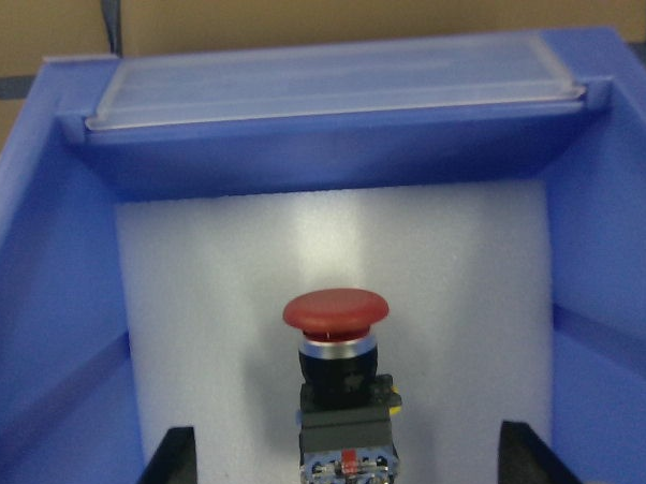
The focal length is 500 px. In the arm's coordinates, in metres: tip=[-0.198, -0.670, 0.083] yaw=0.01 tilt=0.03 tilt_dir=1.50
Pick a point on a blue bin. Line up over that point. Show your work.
Blue bin: pixel (52, 442)
Going straight down, the gripper lands at: (341, 413)
Offset right in the image ≈ -0.089 m
Offset up in the image ≈ 0.005 m (measured in the arm's xy plane; from this camera angle, the point appears below the landing spot)
Image right, in the arm's axes = (cos(yaw), sin(yaw)) = (cos(0.01), sin(0.01)) = (1.000, 0.010)
Image up, in the arm's axes = (-sin(yaw), cos(yaw)) = (-0.010, 1.000)
Move = offset right × image right + offset up × image up = -0.089 × (1.000, 0.010) + 0.005 × (-0.010, 1.000) = (-0.089, 0.004) m
Target = tip + move = (-0.198, -0.670) + (-0.089, 0.004) = (-0.287, -0.666) m
Length of the move = √((-0.089)² + 0.004²) = 0.089 m
Lined up already (within 0.02 m)? 0.089 ≥ 0.02, so no
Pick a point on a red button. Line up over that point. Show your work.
Red button: pixel (338, 313)
Going straight down, the gripper lands at: (341, 413)
Offset right in the image ≈ 0.000 m
Offset up in the image ≈ 0.037 m
Image right, in the arm's axes = (cos(yaw), sin(yaw)) = (cos(0.01), sin(0.01)) = (1.000, 0.010)
Image up, in the arm's axes = (-sin(yaw), cos(yaw)) = (-0.010, 1.000)
Move = offset right × image right + offset up × image up = 0.000 × (1.000, 0.010) + 0.037 × (-0.010, 1.000) = (0.000, 0.037) m
Target = tip + move = (-0.198, -0.670) + (0.000, 0.037) = (-0.198, -0.633) m
Length of the move = √(0.000² + 0.037²) = 0.037 m
Lined up already (within 0.02 m)? 0.037 ≥ 0.02, so no
